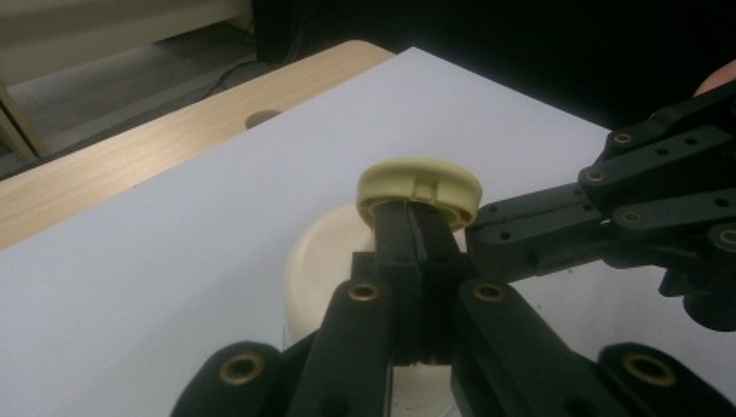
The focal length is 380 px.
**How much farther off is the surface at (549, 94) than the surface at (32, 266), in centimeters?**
Around 31.2 cm

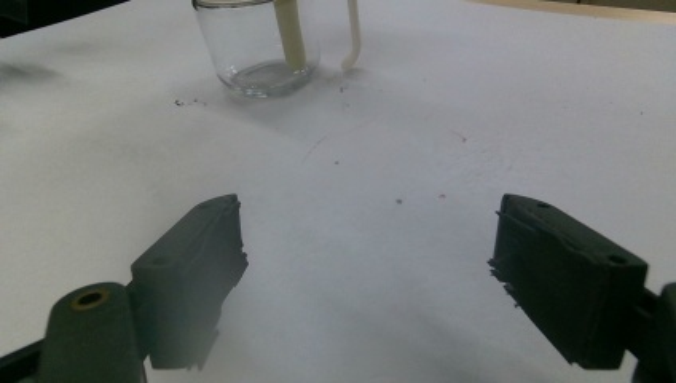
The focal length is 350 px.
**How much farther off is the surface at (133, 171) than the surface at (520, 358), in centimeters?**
Around 9.7 cm

